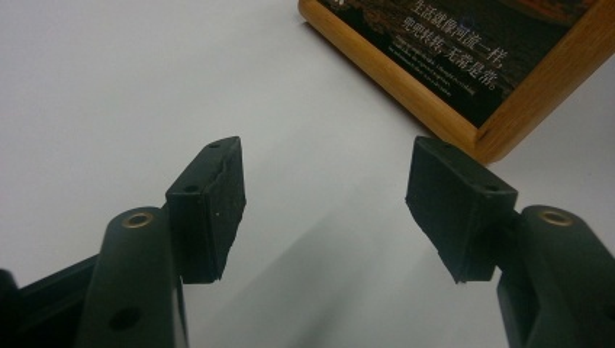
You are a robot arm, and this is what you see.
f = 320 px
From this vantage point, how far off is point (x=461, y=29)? About 15.0 cm from the camera.
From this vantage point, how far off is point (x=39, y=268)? About 12.0 cm from the camera.
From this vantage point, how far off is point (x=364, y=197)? About 14.8 cm from the camera.
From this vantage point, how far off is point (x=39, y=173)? About 14.7 cm from the camera.
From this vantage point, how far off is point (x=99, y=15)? About 24.0 cm from the camera.
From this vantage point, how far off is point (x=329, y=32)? About 20.9 cm from the camera.
